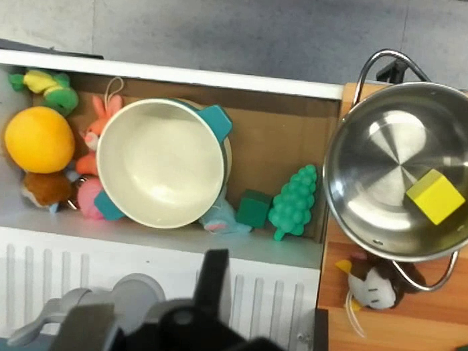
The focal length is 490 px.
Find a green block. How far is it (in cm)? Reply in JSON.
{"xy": [255, 203], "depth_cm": 50.7}
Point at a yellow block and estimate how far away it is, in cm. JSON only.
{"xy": [434, 193], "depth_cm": 39.5}
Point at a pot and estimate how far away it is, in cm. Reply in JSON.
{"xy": [418, 128], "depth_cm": 41.2}
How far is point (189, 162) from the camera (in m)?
0.516
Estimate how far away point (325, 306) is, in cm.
46.0
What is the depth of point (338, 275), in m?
0.451
